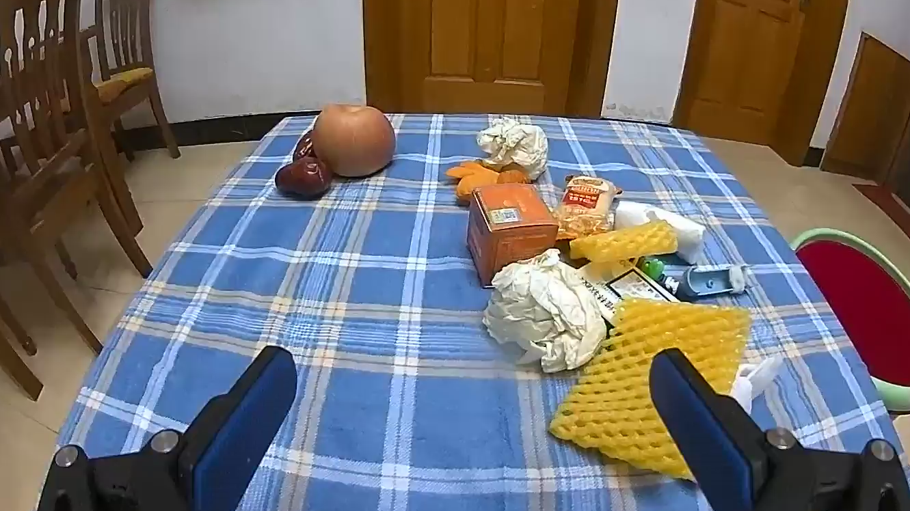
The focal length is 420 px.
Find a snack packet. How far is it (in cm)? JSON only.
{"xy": [582, 213], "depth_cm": 29.7}
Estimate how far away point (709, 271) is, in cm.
26.7
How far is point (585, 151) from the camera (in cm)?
43.4
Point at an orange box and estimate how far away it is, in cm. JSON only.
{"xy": [509, 225], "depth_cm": 24.1}
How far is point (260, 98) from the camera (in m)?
1.57
